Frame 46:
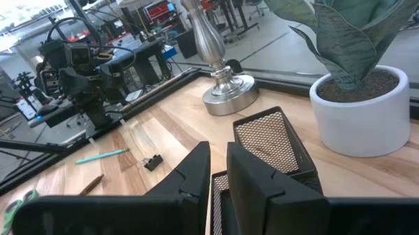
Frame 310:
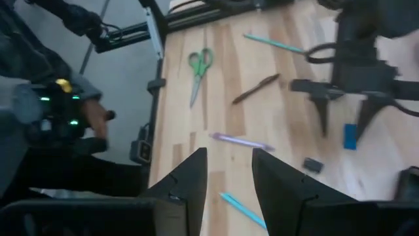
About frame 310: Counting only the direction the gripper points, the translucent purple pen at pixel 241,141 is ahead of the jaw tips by 32.1 centimetres.
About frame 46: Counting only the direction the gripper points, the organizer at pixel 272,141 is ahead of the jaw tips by 12.7 centimetres.
